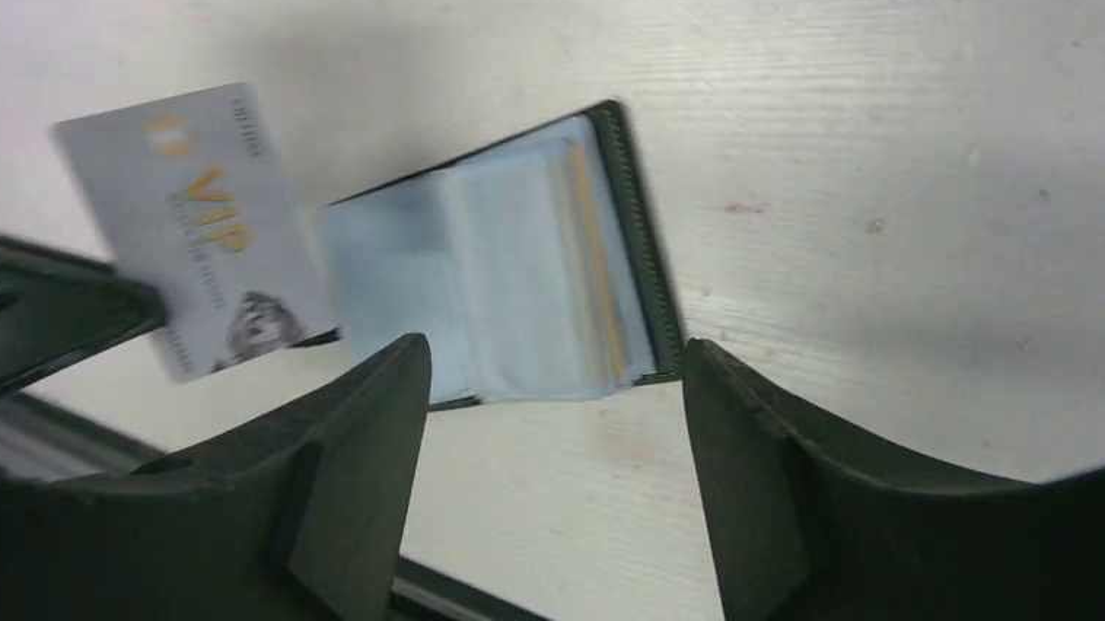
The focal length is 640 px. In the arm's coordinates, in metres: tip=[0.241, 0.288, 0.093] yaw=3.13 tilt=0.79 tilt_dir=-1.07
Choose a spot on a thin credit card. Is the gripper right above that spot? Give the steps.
Thin credit card: pixel (171, 158)
Spot straight below the gripper: (669, 274)
Error right in the image ≈ -0.127 m
Error up in the image ≈ 0.044 m
Image right, in the arm's axes = (cos(yaw), sin(yaw)) = (cos(3.13), sin(3.13)) = (-1.000, 0.012)
Image up, in the arm's axes = (-sin(yaw), cos(yaw)) = (-0.012, -1.000)
Move = error right × image right + error up × image up = -0.127 × (-1.000, 0.012) + 0.044 × (-0.012, -1.000) = (0.126, -0.046) m
New position = tip + move = (0.241, 0.288) + (0.126, -0.046) = (0.367, 0.242) m
Distance to move = √(0.126² + (-0.046)²) = 0.134 m
Lined up (within 0.02 m)? 0.134 ≥ 0.02, so no
